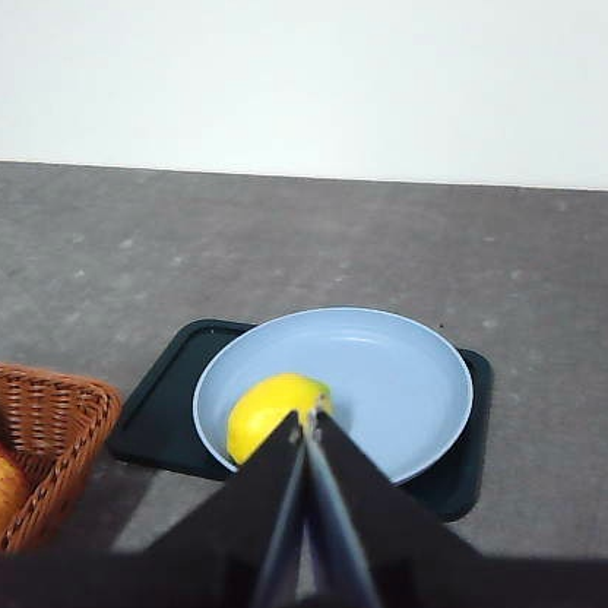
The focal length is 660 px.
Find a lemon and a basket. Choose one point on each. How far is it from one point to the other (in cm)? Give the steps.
Lemon: pixel (281, 393), depth ≈ 42.2 cm
Basket: pixel (53, 418), depth ≈ 45.8 cm
Gap across the image ≈ 16.1 cm
Depth gap = 45.8 − 42.2 = 3.6 cm
Distance = √(gap across the image² + depth gap²) = √(16.1² + 3.6²) = 16.5 cm
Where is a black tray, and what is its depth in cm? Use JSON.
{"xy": [154, 433], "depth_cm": 48.2}
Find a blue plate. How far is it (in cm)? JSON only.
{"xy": [398, 379], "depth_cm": 50.0}
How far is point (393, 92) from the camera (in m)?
0.76
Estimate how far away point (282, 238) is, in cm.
71.8
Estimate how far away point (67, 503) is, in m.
0.41
